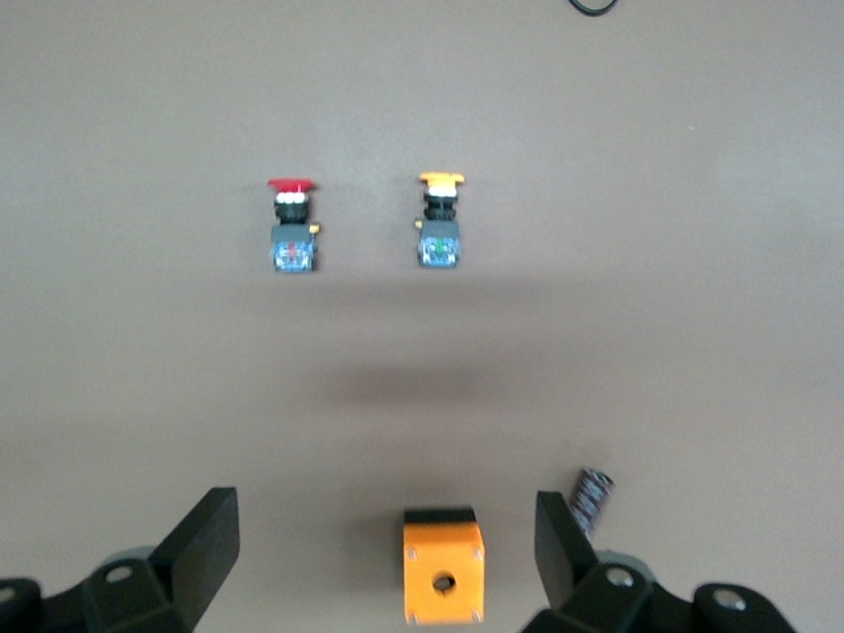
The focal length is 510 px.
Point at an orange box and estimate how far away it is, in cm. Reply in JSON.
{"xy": [443, 563], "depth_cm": 46.1}
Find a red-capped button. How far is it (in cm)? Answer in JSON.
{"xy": [292, 230], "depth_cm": 43.1}
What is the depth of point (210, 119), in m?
0.438
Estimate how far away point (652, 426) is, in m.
0.510
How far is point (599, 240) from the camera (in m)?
0.474
